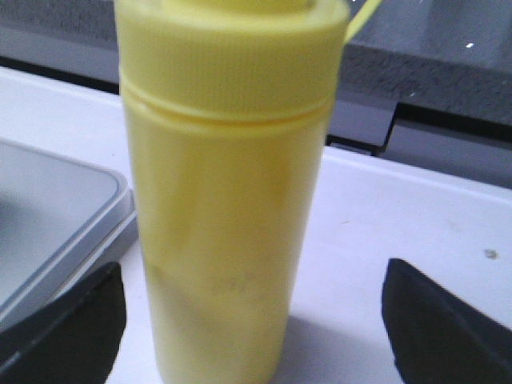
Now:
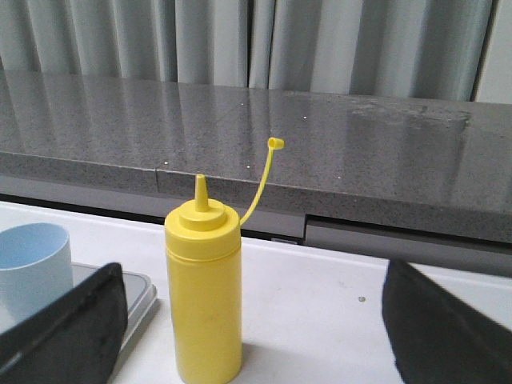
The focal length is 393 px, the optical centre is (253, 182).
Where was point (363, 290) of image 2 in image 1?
[490, 238]
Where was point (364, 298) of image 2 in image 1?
[495, 253]
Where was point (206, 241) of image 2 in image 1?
[245, 44]
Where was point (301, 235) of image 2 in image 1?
[379, 141]
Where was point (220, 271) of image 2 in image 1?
[275, 162]
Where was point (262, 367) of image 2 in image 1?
[320, 369]
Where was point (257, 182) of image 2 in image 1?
hidden
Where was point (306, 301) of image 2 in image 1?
[394, 247]
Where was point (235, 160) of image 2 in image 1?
hidden
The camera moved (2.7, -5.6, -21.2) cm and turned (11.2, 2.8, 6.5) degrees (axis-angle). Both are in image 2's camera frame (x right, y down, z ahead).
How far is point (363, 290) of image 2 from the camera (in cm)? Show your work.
In image 1: (490, 238)
Lens distortion: small
Without the rotation = (490, 238) rotated by (-11.2, -2.8, -6.5) degrees = (483, 290)
Parallax in x = 483 - 363 = 120 px
Pixels from centre = 483 - 253 = 230 px
Depth = (focal length * move right - pixels from centre * move ahead) / parallax = (393 * 2.7 - 230 * (-21.2)) / 120 = (1061.1 - (-4876)) / 120 = 5937.1 / 120 = 49.5 cm
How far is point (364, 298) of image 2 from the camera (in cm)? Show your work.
In image 1: (495, 253)
Lens distortion: small
Without the rotation = (495, 253) rotated by (-11.2, -2.8, -6.5) degrees = (491, 305)
Parallax in x = 491 - 364 = 127 px
Pixels from centre = 491 - 253 = 238 px
Depth = (focal length * move right - pixels from centre * move ahead) / parallax = (393 * 2.7 - 238 * (-21.2)) / 127 = (1061.1 - (-5045.6)) / 127 = 6106.7 / 127 = 48.1 cm
